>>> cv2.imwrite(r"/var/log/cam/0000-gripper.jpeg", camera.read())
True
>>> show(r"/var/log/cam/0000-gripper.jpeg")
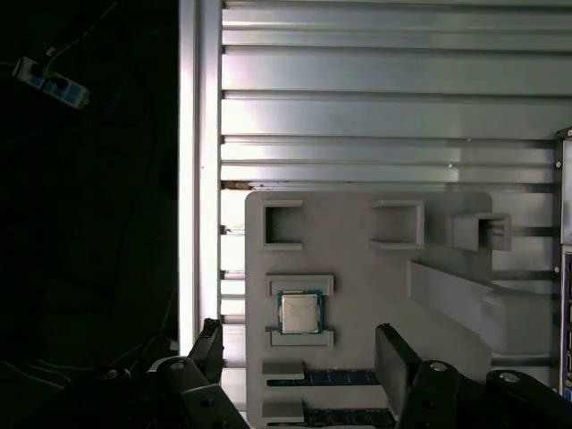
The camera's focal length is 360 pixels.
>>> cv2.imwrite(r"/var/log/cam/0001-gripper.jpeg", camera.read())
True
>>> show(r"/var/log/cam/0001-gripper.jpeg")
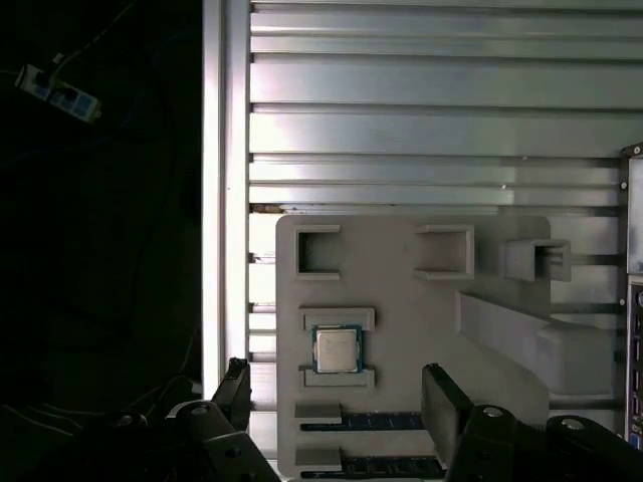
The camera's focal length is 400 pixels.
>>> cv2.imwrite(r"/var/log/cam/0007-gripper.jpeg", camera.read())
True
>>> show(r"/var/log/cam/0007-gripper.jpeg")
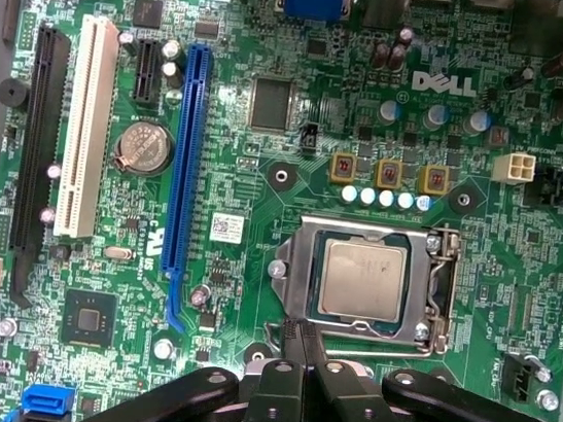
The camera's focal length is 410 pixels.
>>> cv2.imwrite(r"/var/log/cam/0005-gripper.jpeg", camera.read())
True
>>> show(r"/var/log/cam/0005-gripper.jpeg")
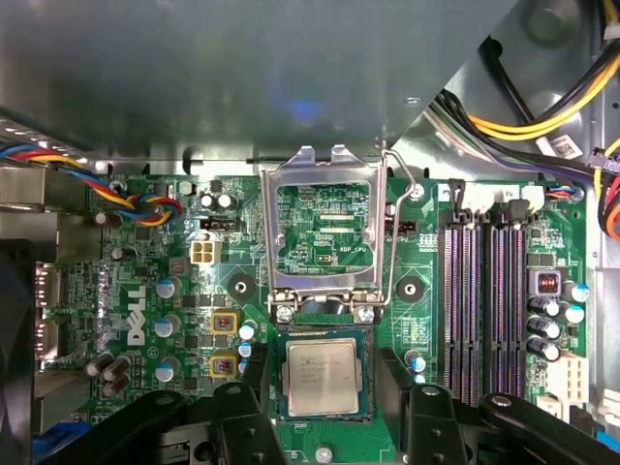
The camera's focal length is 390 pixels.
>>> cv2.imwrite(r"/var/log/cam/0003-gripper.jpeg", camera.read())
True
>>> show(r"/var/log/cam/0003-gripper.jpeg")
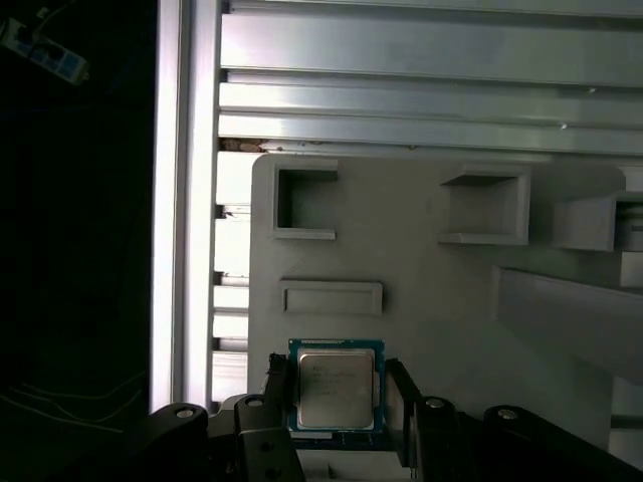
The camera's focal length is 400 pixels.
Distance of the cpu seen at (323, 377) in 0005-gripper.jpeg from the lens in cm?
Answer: 16.3 cm.
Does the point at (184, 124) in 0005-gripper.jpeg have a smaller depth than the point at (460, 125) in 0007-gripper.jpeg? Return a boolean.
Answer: True
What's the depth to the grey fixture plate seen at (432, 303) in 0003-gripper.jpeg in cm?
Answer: 23.2 cm.
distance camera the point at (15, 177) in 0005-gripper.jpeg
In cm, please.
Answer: 14.4 cm.
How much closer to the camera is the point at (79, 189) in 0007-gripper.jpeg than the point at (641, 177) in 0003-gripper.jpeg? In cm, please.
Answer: 7.9 cm.
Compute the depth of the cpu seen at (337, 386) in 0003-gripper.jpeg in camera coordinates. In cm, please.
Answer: 15.4 cm.
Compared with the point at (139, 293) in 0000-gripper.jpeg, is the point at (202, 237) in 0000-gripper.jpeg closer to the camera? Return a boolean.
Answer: True
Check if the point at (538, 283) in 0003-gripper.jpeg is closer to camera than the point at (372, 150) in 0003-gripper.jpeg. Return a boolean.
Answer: True
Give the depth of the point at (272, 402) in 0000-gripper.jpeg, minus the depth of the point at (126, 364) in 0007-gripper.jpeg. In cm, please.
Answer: 13.9 cm.
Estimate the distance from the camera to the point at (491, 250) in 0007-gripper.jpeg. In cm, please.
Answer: 16.7 cm.
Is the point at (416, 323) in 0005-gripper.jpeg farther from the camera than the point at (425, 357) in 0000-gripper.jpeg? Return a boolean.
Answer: False
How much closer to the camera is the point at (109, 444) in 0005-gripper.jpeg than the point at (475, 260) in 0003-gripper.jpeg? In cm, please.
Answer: 14.9 cm.
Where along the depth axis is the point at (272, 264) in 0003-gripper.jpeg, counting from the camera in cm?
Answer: 23.1 cm.
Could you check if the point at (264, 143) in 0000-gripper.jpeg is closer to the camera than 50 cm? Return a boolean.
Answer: True
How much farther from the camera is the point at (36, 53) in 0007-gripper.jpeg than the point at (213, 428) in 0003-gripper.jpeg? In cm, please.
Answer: 5.4 cm.
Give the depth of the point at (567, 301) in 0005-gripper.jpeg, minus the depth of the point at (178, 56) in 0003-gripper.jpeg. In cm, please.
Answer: -6.2 cm.
